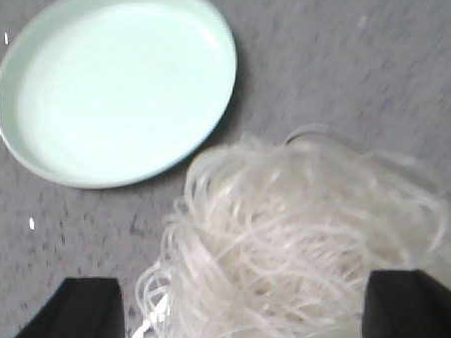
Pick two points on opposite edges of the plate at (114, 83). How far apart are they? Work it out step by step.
Physical size ~ 18.3 cm
Edge pixels: (1, 135), (229, 30)
Size in pixels = sqrt((229 - 1)**2 + (135 - 30)**2) = 251 px
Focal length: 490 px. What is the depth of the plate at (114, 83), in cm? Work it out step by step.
Depth = focal length * physical size / size in pixels = 490 * 18.3 / 251 = 35.7 cm
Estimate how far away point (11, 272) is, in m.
0.336
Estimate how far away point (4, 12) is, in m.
0.434
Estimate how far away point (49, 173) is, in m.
0.339
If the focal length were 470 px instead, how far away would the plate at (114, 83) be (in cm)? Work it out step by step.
Depth = focal length * physical size / size in pixels = 470 * 18.3 / 251 = 34.3 cm
